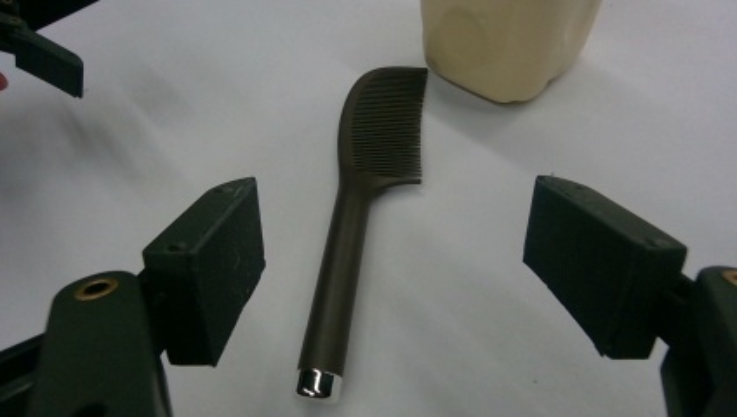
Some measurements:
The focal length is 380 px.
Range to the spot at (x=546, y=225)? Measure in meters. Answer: About 0.096 meters
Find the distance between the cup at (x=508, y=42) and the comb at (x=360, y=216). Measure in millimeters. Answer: About 120 millimeters
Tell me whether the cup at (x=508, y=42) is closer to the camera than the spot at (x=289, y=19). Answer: Yes
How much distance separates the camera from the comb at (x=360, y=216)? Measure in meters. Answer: About 0.190 meters
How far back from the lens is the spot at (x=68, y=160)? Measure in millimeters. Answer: About 269 millimeters
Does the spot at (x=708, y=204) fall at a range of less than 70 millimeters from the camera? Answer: No
